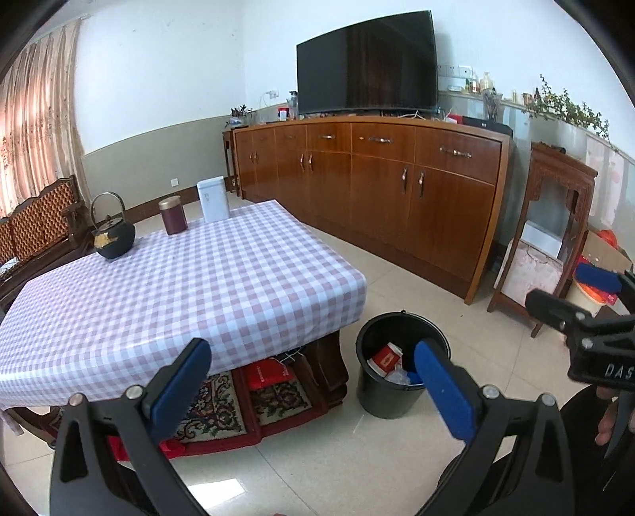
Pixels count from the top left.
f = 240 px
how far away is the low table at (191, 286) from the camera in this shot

Maybe 410 mm.

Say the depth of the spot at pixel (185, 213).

2259 mm or so.

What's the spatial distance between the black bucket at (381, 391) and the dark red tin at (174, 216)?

The distance is about 712 mm.

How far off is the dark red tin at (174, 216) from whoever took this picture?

Close to 606 mm.

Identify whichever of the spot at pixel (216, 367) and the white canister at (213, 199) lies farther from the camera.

Probably the white canister at (213, 199).

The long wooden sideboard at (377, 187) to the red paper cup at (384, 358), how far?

roughly 869 mm

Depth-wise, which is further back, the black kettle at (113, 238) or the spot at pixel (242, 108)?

The spot at pixel (242, 108) is more distant.

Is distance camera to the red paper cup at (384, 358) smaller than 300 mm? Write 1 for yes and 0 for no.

0

